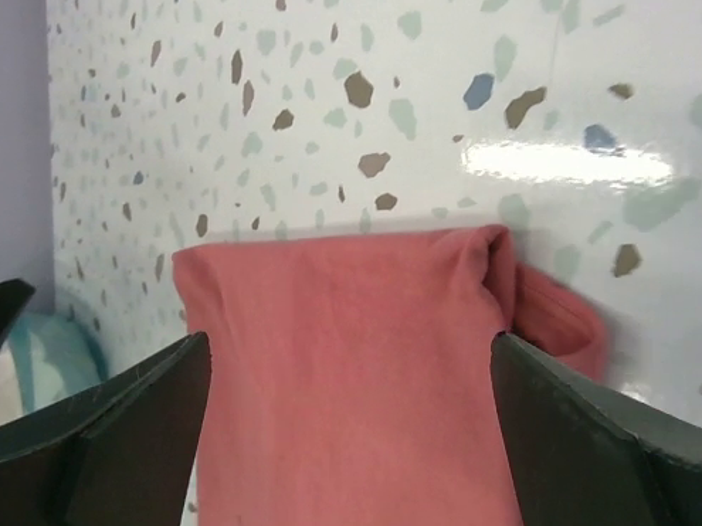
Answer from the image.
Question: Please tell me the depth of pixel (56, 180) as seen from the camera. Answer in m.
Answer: about 0.63 metres

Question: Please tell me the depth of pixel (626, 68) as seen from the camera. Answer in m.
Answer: about 0.19 metres

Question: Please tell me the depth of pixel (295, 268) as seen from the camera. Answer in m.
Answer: about 0.30 metres

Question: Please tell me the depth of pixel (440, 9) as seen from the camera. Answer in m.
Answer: about 0.24 metres

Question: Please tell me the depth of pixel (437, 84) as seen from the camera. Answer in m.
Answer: about 0.25 metres

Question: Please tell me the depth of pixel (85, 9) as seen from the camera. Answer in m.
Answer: about 0.52 metres

